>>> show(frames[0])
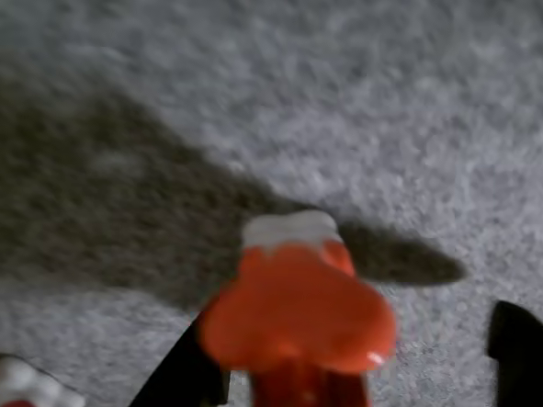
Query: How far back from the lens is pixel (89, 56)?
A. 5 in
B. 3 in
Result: B
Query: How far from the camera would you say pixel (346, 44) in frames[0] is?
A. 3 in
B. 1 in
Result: A
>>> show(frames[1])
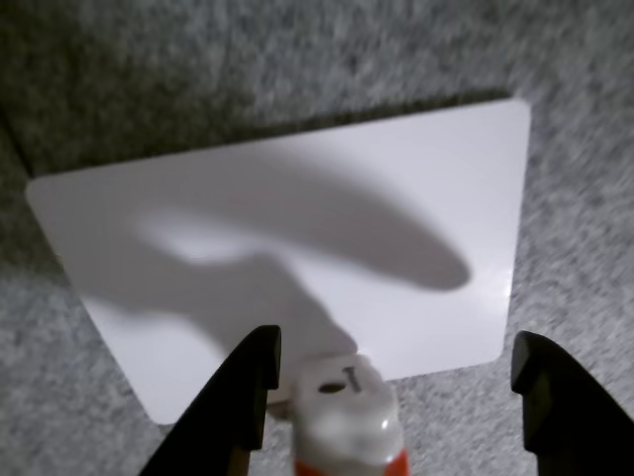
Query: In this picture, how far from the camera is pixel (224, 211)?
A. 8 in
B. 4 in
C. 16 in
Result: B
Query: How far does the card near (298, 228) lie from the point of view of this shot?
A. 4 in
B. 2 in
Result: A
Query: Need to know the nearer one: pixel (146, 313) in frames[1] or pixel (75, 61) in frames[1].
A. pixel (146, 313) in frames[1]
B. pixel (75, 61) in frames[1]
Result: B
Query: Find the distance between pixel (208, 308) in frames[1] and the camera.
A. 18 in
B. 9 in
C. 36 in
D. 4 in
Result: D
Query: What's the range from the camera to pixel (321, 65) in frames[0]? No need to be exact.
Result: 3 in.
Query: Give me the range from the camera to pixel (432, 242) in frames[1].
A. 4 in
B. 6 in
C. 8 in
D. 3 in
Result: A
